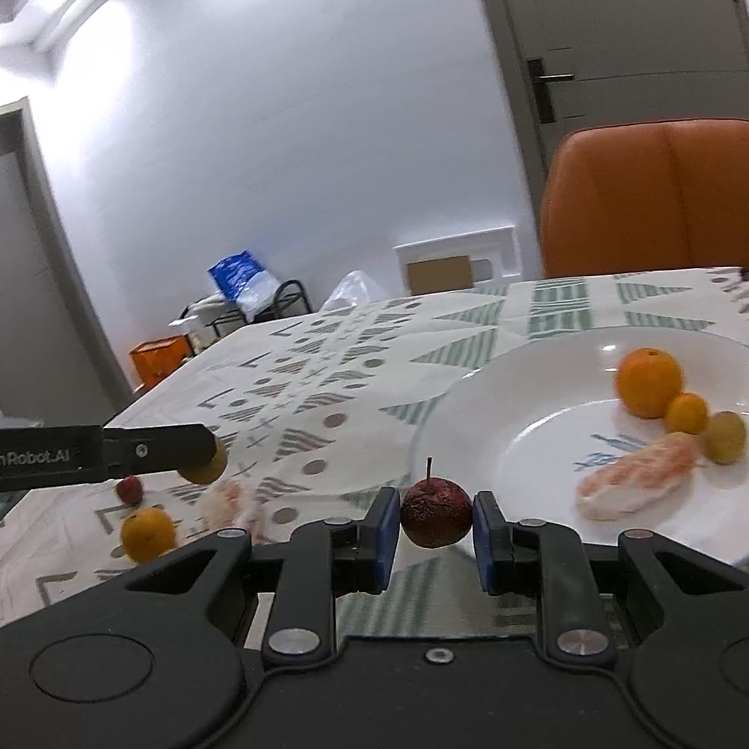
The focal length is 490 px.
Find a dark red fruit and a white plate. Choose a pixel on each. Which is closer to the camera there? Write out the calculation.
Dark red fruit: pixel (434, 513), depth ≈ 12.6 cm
White plate: pixel (522, 427), depth ≈ 29.1 cm
Depths: 12.6 < 29.1
Answer: dark red fruit
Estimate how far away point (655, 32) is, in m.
1.182
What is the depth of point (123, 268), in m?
2.285
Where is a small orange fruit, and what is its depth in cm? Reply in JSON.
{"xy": [647, 377], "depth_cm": 26.2}
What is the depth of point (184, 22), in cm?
150.2
